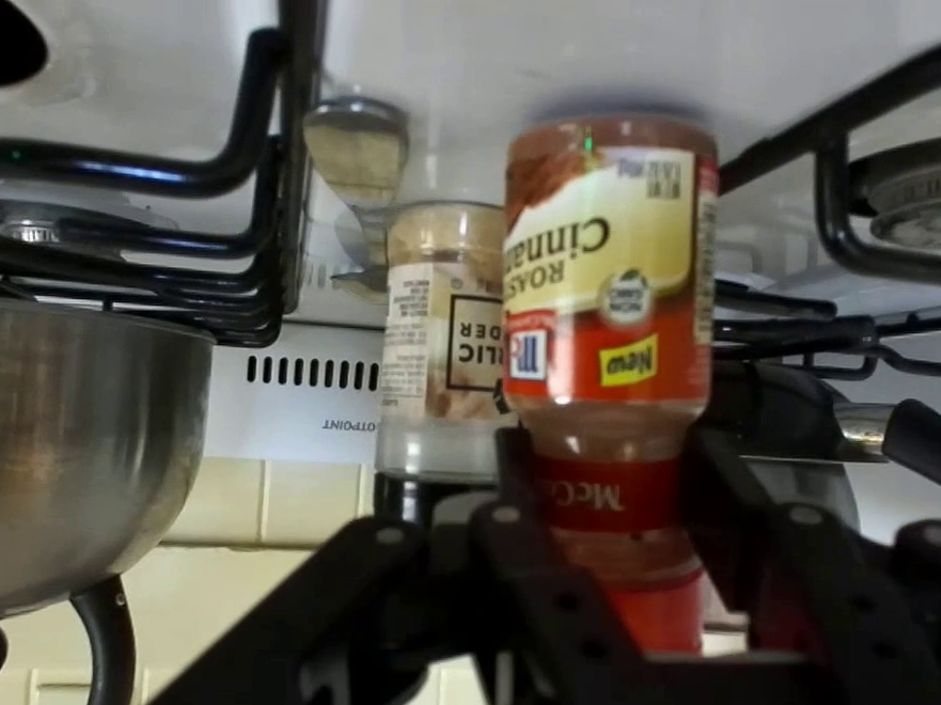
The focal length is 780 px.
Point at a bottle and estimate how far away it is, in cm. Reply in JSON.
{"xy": [611, 177], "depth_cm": 14.7}
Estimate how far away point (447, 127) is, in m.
0.175
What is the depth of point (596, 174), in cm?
14.8
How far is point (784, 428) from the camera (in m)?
0.347
